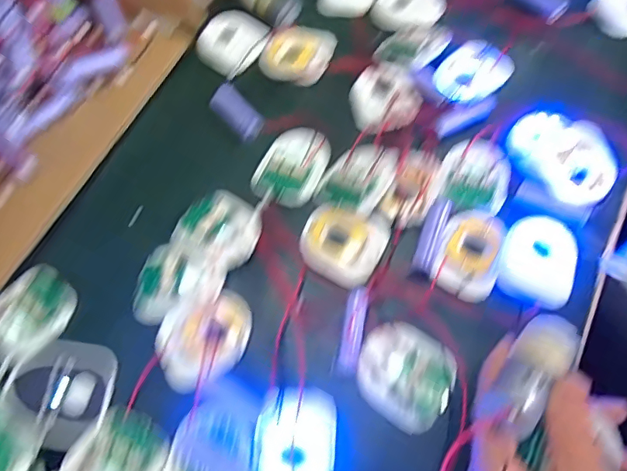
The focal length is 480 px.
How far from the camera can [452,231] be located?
0.341 m

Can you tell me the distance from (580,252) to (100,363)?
1.090 ft

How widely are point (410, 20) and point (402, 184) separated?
173mm

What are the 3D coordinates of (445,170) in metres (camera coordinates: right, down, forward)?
(0.100, -0.049, 0.367)

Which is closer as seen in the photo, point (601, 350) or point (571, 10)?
point (571, 10)

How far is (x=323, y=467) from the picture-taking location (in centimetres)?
27.9

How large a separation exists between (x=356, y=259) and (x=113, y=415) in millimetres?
184

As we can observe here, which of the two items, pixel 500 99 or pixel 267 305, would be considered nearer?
pixel 267 305

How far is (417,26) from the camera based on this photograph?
43.6 cm

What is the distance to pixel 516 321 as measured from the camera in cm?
31.3

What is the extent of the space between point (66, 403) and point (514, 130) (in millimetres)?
366

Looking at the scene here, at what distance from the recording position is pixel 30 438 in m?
0.276

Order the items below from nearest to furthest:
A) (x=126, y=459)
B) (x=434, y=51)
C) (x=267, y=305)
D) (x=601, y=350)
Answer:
1. (x=126, y=459)
2. (x=267, y=305)
3. (x=434, y=51)
4. (x=601, y=350)

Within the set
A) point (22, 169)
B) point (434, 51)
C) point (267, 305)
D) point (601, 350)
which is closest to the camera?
point (267, 305)

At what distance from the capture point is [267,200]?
0.360 m

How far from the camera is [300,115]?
0.402 m

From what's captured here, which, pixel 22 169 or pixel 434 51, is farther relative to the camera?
pixel 434 51

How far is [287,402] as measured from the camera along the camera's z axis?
296 millimetres

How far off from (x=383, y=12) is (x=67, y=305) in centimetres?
36.6

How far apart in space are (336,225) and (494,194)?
0.119 m

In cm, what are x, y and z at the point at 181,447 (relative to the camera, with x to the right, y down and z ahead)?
(-7.9, 12.7, 29.0)

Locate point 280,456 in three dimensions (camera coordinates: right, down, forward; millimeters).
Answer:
(-19, 127, 279)

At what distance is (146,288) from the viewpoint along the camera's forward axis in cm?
33.1
